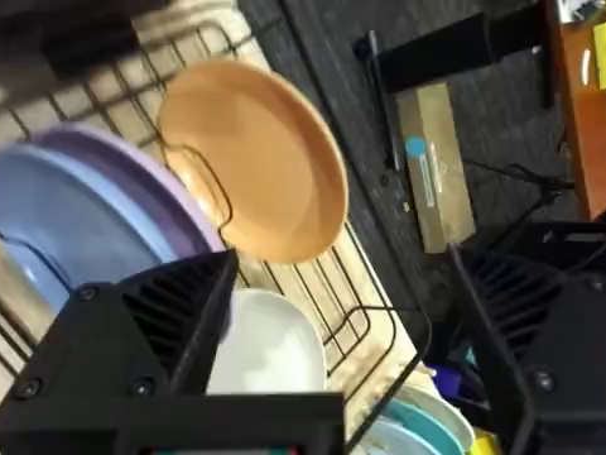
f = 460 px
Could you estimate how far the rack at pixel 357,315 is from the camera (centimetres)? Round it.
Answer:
about 55 centimetres
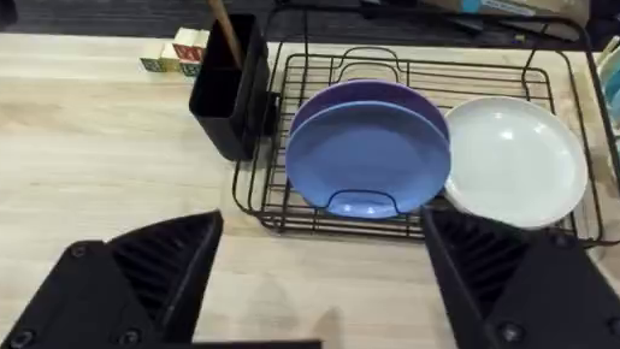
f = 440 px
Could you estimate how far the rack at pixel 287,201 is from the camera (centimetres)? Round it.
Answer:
about 55 centimetres
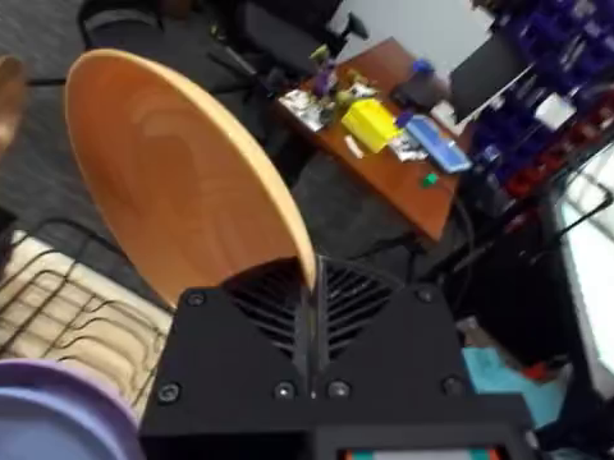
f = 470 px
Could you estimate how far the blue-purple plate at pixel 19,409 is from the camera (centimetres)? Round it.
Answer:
about 36 centimetres
